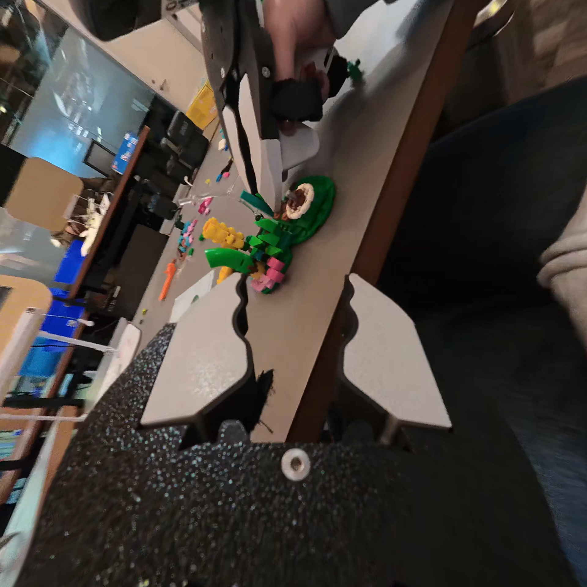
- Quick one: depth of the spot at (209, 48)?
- 0.193 m
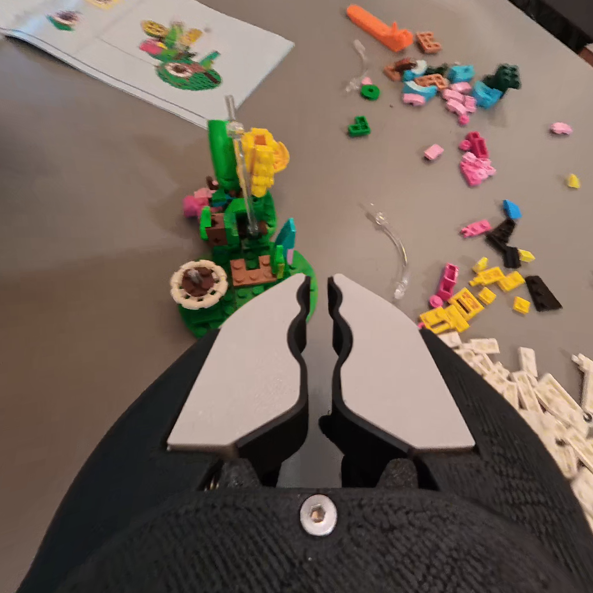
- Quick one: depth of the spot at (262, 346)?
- 0.090 m
